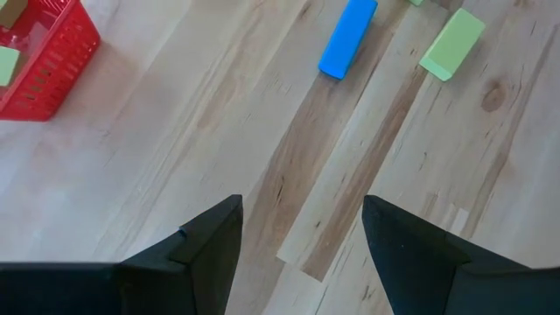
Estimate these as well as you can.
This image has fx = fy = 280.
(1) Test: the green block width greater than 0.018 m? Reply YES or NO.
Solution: YES
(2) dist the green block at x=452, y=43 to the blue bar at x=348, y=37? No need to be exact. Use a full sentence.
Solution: distance from the green block to the blue bar is roughly 0.10 m
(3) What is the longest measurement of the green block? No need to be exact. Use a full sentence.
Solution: The physical length of the green block comes to roughly 0.06 m.
